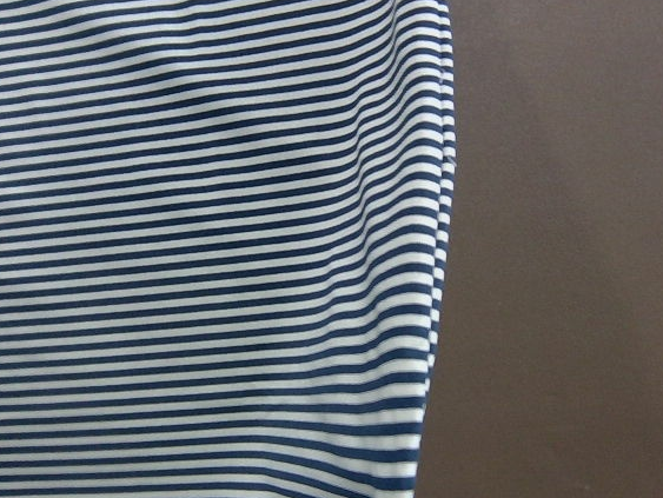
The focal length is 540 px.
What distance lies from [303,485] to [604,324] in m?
0.131

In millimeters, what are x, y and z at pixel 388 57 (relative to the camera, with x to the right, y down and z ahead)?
(21, -72, 204)

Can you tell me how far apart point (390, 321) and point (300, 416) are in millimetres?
51

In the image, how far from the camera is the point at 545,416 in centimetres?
21.4

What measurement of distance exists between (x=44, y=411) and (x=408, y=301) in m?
0.147

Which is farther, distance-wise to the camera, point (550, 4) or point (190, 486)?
point (550, 4)

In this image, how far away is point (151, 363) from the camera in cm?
20.7

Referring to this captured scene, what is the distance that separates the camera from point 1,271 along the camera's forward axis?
0.722 ft

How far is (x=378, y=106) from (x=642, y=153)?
10.8 cm

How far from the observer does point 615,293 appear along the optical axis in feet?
0.700

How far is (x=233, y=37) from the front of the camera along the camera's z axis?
0.225 meters

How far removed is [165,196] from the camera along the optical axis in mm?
218

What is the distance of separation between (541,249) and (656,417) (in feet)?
0.259

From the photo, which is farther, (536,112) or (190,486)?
(536,112)

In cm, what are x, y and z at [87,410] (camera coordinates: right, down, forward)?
(-9.2, 6.1, 20.7)

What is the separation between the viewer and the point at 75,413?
0.208 meters

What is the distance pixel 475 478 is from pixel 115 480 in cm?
13.8

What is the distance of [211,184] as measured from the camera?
21.7cm

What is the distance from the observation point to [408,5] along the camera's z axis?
0.653 feet

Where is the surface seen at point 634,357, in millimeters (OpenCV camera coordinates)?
(119, 43, 211)
